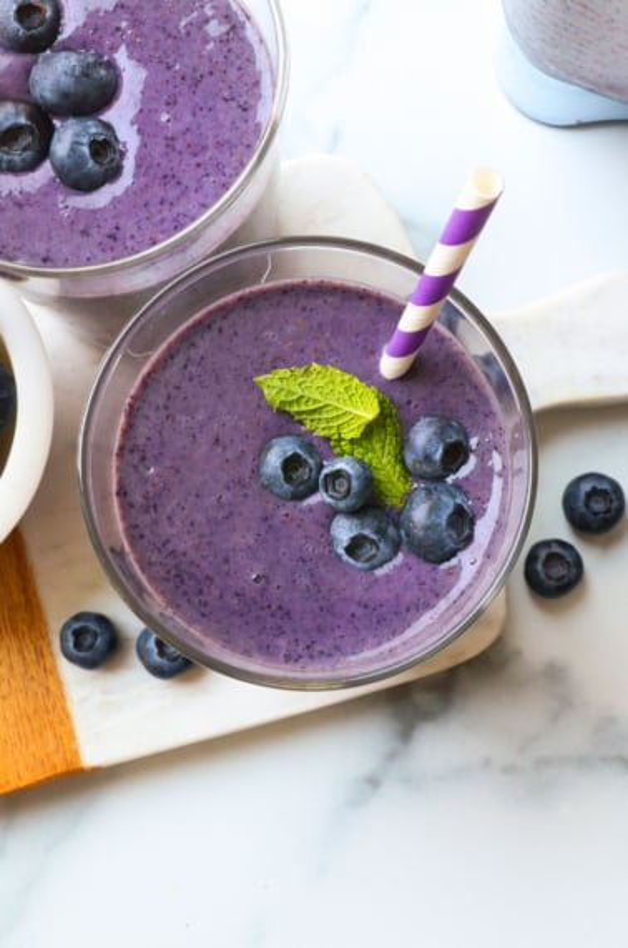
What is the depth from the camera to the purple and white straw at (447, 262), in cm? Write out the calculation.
Edge pixels: (491, 171), (388, 380)
Physical size across the view ≈ 4.4 cm
Size in pixels = √((491 − 388)² + (380 − 171)²) = 233 px
Focal length ≈ 2030 px
Distance from the camera = focal length × physical size / size in pixels = 2030 × 4.4 / 233 = 38.3 cm
